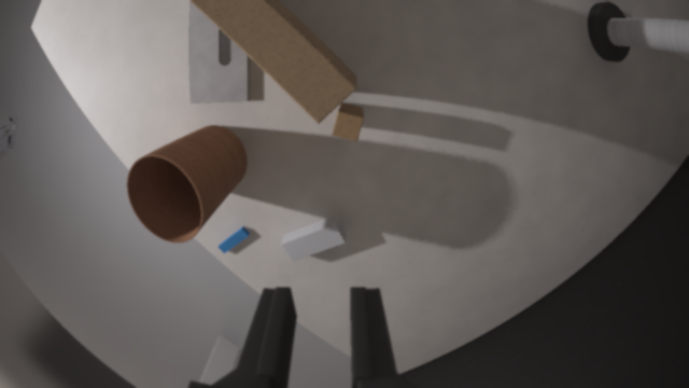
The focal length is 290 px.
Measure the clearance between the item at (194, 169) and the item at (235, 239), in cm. 6.0 cm
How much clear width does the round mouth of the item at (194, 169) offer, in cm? 9.3 cm
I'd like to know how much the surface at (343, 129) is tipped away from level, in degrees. 0°
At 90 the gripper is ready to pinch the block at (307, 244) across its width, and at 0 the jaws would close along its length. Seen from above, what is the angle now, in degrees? 24°
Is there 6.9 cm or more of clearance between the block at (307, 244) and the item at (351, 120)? Yes
